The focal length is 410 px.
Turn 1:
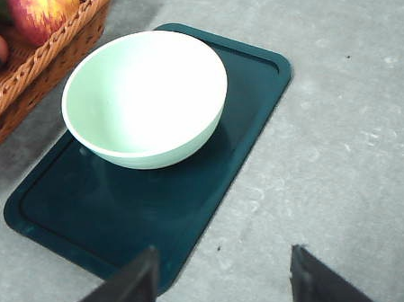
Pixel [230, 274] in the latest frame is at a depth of 30.5 cm.
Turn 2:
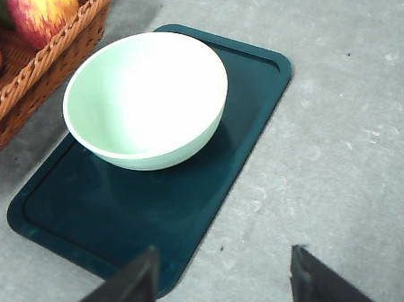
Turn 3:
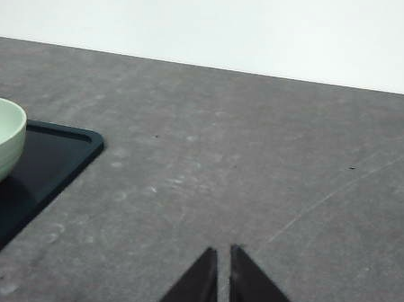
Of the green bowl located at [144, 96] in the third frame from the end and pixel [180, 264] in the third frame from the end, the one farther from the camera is the green bowl located at [144, 96] in the third frame from the end.
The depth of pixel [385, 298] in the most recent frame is 28.2 cm.
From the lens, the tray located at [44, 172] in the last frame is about 39.2 cm away.
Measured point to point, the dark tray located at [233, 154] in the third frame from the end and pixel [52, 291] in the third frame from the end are 18.0 cm apart.
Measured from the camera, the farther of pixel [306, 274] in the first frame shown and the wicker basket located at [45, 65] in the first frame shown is the wicker basket located at [45, 65] in the first frame shown.
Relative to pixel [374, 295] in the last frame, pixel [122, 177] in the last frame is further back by 11.4 cm.
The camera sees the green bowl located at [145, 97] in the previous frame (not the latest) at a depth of 38.7 cm.
